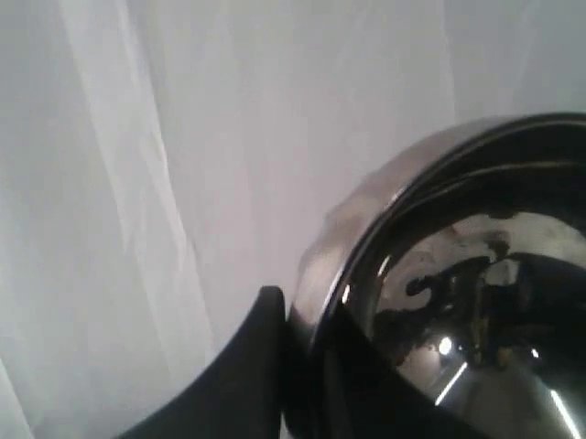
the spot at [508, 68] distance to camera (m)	0.38
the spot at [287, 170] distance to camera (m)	0.43
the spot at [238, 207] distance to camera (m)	0.45
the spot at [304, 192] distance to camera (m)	0.44
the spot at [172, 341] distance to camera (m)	0.51
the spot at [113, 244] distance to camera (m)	0.48
